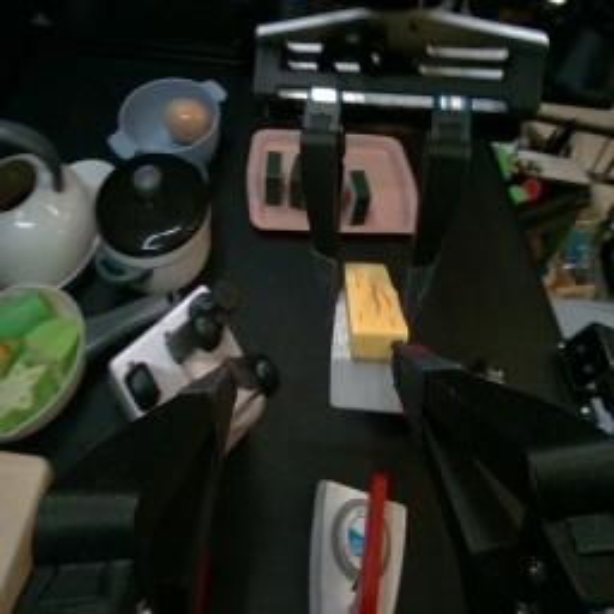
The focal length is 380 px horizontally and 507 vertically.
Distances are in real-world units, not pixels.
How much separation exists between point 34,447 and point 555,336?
552 mm

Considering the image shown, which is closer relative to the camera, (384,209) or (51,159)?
(51,159)

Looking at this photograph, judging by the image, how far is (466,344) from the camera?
1.399ft

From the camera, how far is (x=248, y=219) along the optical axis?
1.578 feet

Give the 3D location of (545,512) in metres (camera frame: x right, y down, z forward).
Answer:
(0.046, 0.029, 0.071)

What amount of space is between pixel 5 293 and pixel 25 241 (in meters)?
0.045

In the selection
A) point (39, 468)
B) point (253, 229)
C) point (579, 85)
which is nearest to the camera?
point (39, 468)

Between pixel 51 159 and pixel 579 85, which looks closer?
pixel 51 159

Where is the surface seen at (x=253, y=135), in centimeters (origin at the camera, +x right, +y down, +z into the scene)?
(-8.1, -19.3, 55.2)

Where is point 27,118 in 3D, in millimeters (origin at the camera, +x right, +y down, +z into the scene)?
(-400, -205, 531)

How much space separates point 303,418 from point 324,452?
3.3 cm

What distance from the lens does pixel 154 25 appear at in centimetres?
65.6

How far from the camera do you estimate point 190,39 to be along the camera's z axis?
645 millimetres

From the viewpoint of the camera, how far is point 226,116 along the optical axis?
567mm

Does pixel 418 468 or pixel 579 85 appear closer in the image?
pixel 418 468

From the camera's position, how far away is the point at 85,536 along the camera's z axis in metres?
0.068

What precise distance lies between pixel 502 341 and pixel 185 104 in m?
0.464

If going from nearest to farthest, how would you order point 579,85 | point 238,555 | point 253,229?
1. point 238,555
2. point 253,229
3. point 579,85

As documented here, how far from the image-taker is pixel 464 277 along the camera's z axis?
46.8 centimetres

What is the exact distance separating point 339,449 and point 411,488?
72 mm

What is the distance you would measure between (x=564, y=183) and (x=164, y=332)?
81.6cm

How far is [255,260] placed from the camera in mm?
454

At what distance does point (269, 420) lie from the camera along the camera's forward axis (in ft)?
1.214
